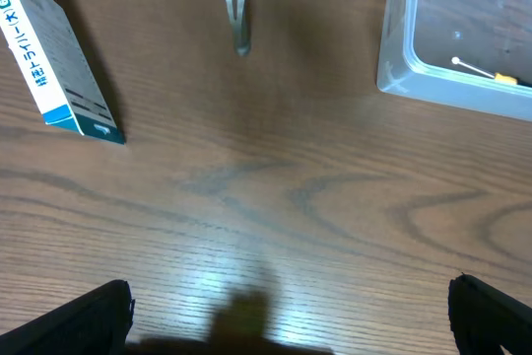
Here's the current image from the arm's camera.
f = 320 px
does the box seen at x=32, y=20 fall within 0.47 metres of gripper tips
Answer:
Yes
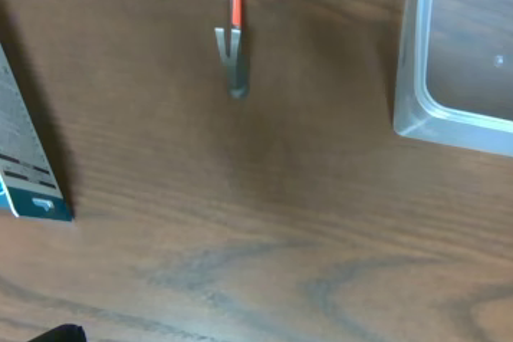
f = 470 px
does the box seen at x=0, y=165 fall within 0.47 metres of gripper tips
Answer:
Yes
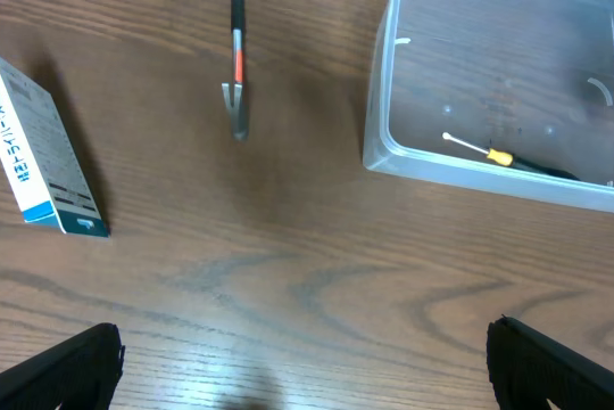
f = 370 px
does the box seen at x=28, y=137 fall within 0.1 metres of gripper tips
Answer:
No
